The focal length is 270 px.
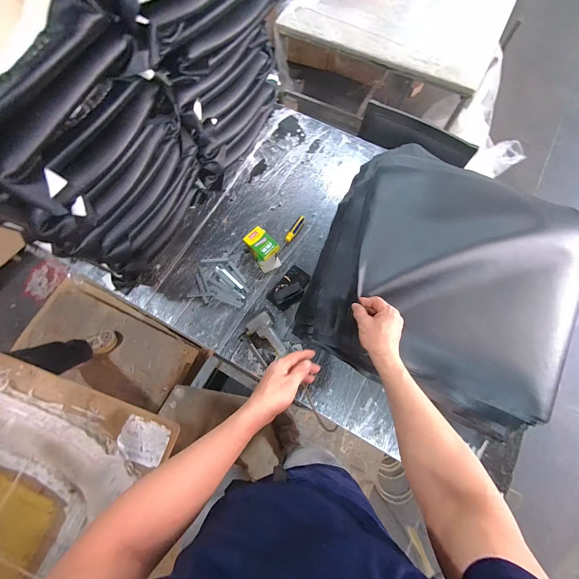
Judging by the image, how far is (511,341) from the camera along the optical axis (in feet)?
2.039

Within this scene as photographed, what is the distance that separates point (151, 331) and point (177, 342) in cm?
16.5

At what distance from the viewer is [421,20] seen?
5.360 feet

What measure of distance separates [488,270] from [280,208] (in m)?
0.720

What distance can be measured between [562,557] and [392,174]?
6.490ft

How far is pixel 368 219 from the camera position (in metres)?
0.745

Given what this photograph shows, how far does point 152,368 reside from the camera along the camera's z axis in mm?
1436

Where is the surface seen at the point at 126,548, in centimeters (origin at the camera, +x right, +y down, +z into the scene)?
(-17.6, 27.8, 29.3)

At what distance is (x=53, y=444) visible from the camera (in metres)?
0.494

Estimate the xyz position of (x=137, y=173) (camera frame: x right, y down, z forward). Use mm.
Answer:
(-423, -322, 756)

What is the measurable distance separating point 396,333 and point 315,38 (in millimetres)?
1824

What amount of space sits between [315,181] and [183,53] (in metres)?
0.590

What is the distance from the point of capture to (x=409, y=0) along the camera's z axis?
1671 mm

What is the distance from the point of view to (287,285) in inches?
38.31

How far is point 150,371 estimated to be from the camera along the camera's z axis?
142.7cm

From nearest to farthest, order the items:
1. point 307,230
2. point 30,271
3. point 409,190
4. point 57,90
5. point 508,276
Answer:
point 57,90 < point 508,276 < point 409,190 < point 307,230 < point 30,271

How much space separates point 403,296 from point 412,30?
1.877 metres

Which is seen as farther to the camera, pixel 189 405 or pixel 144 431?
pixel 189 405

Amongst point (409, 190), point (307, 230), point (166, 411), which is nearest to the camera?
point (409, 190)

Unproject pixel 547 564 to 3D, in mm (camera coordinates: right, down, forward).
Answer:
(1245, 1324, 1315)

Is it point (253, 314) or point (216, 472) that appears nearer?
point (216, 472)

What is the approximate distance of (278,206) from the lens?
108.0cm

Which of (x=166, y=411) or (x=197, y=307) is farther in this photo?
(x=166, y=411)
